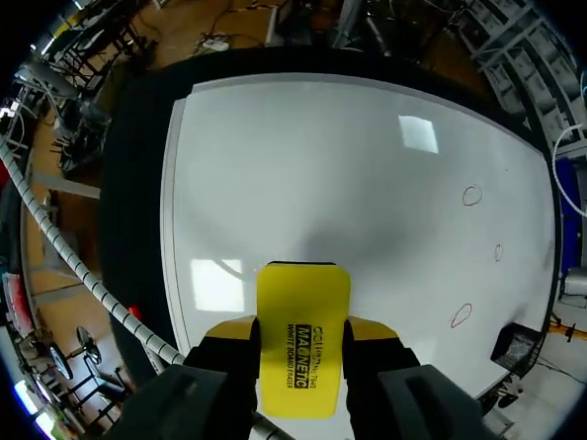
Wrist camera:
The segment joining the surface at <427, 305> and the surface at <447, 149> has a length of 7.9 inches.
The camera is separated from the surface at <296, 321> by 3.7 inches.
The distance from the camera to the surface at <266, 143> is 8.0 inches.
